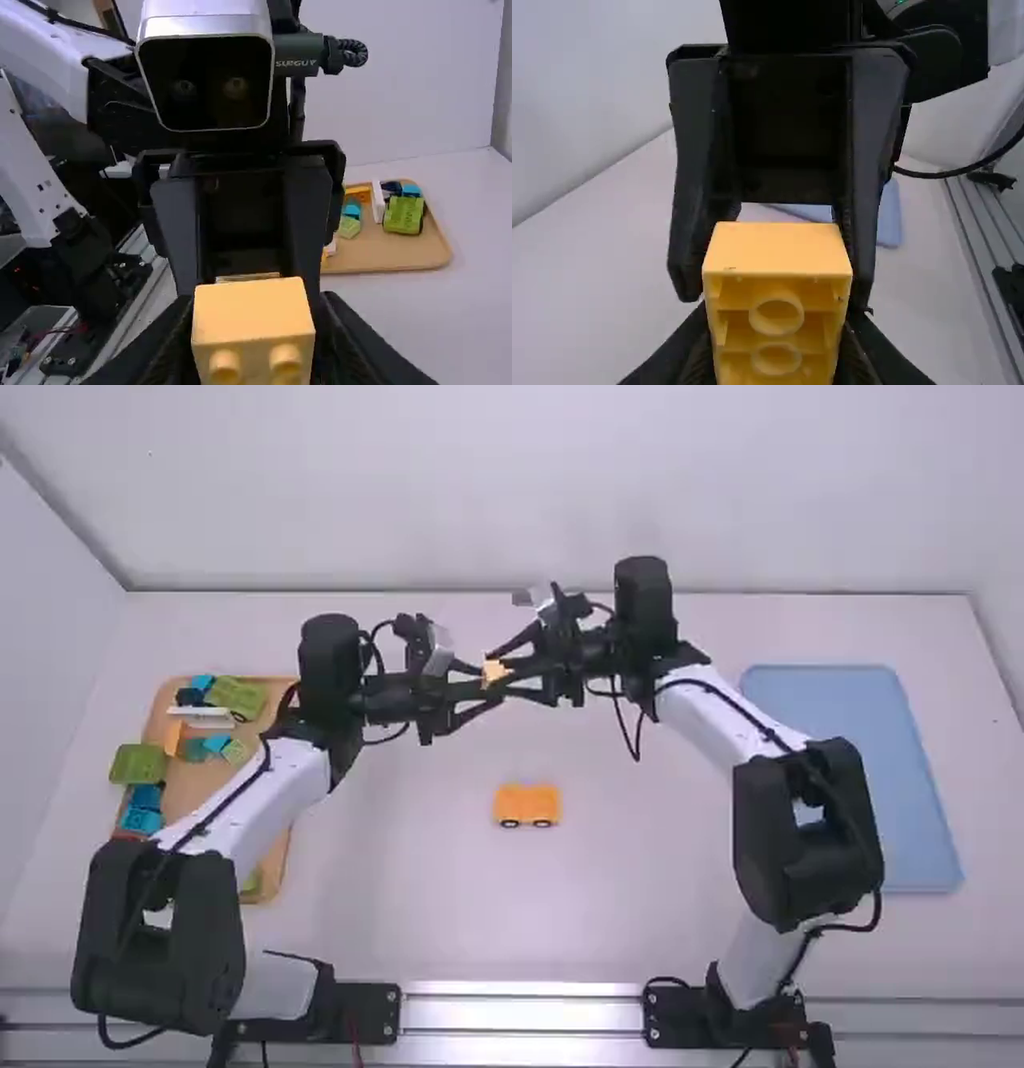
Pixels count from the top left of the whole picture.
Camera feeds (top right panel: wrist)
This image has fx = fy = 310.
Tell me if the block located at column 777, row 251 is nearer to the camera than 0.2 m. yes
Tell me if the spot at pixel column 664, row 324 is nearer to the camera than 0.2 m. no
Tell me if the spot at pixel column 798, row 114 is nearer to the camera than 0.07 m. no
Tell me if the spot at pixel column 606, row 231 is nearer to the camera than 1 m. yes
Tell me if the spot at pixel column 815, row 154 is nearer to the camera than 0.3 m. yes
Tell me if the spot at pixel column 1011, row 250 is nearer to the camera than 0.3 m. no
